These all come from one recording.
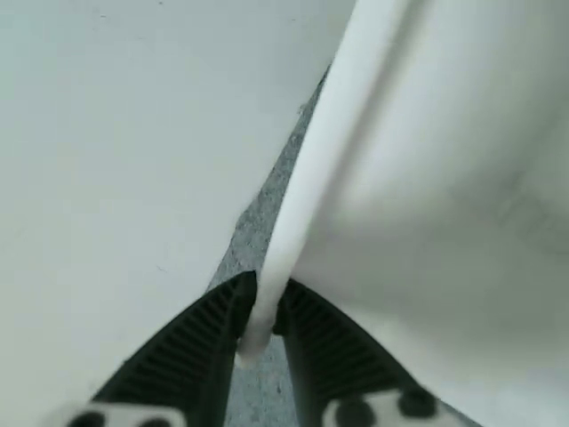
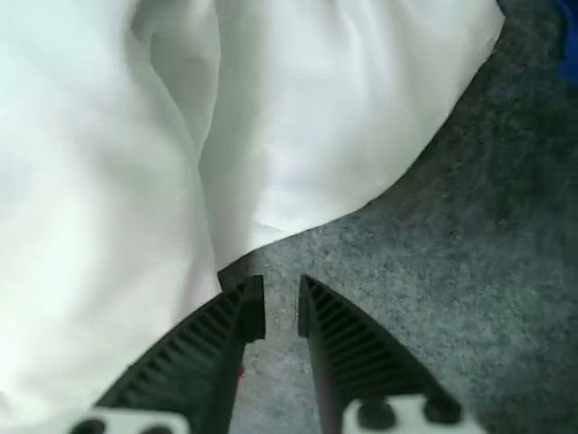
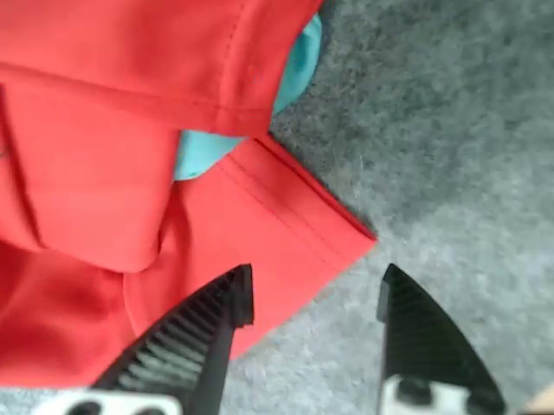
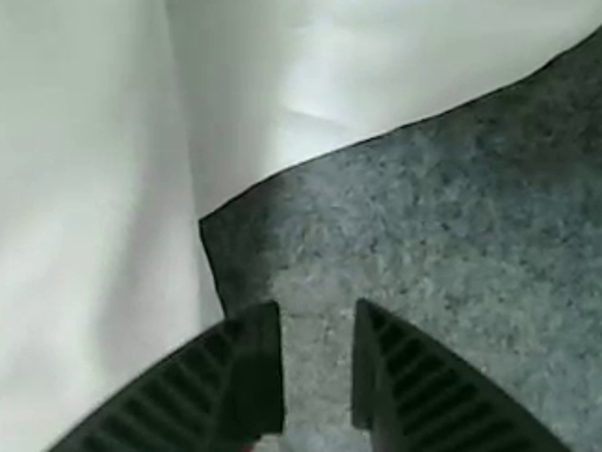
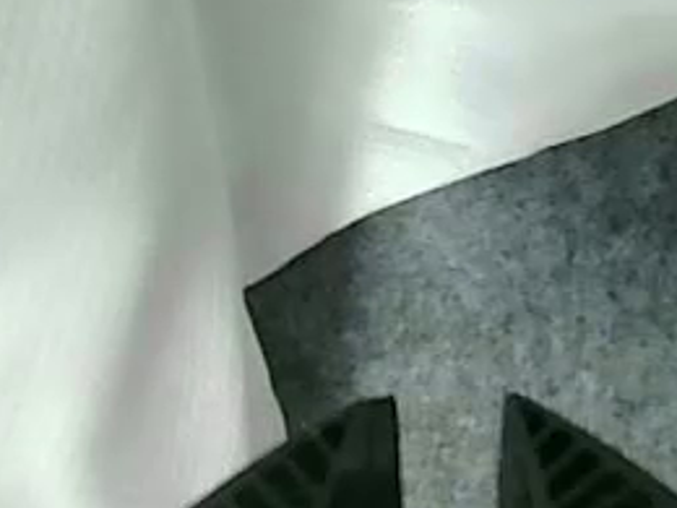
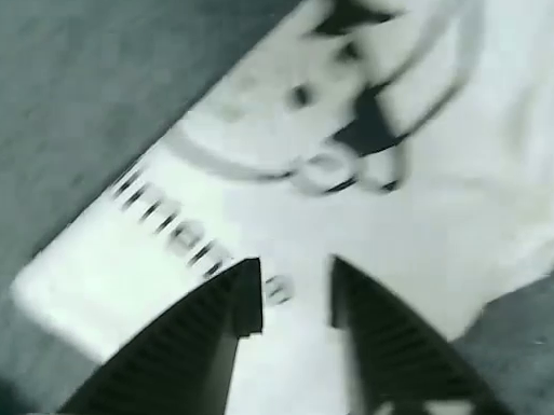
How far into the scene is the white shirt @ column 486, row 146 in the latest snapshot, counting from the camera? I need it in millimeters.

198

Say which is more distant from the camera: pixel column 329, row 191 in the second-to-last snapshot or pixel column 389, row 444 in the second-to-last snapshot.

pixel column 329, row 191 in the second-to-last snapshot

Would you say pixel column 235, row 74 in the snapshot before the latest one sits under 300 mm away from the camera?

Yes.

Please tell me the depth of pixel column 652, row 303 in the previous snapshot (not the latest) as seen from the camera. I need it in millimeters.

154

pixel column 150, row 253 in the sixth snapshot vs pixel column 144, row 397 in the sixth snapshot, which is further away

pixel column 150, row 253 in the sixth snapshot

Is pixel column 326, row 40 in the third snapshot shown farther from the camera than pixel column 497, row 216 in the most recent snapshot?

No.

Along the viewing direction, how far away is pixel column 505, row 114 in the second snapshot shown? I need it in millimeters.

162

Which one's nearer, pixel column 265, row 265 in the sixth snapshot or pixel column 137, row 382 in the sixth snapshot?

pixel column 137, row 382 in the sixth snapshot

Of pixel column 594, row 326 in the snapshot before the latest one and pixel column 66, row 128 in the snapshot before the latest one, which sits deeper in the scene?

pixel column 594, row 326 in the snapshot before the latest one

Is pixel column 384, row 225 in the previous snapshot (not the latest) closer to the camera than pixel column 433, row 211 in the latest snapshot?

Yes.

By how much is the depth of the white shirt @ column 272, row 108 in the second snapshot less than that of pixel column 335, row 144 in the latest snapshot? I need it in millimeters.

35

